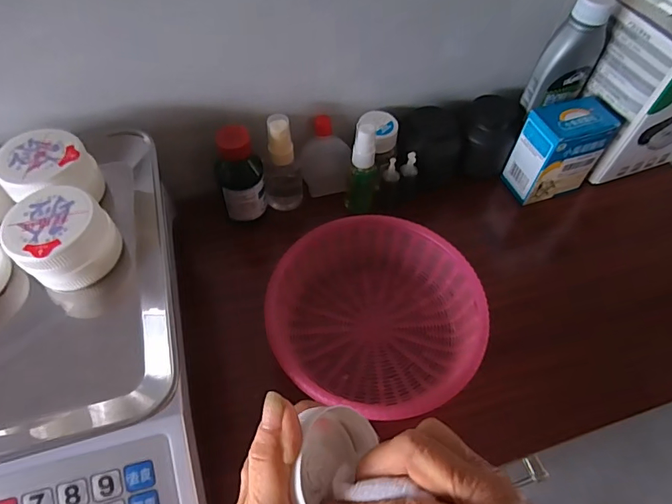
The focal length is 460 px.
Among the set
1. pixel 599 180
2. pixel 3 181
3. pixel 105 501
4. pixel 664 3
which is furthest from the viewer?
pixel 599 180

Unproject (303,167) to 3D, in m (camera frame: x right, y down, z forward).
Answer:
(-0.032, -0.086, 0.468)

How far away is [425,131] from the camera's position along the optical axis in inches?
17.80

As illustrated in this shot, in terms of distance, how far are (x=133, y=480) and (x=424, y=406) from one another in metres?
0.19

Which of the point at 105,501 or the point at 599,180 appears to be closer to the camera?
the point at 105,501

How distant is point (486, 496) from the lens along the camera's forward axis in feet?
0.66

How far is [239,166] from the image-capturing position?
0.41m

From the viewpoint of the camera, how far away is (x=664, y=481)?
48.75 inches

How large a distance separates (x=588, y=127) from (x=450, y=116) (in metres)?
0.12

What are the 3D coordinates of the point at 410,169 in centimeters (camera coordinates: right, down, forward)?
(7.2, -7.9, 44.6)

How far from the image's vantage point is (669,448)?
126.7 cm

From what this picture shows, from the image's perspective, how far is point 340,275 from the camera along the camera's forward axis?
433 millimetres

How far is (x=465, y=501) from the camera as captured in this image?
20.5cm

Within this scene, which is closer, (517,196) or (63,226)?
(63,226)

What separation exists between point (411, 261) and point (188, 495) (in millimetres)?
256

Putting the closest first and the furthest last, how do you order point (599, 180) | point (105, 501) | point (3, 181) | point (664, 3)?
point (105, 501), point (3, 181), point (664, 3), point (599, 180)

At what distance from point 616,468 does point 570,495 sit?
13.9cm

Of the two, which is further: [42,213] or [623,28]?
[623,28]

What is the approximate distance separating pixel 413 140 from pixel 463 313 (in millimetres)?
175

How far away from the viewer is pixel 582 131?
0.42 metres

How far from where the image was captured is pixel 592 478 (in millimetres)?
1241

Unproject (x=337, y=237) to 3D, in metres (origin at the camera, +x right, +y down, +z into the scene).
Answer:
(0.001, -0.013, 0.415)

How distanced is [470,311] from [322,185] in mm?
196
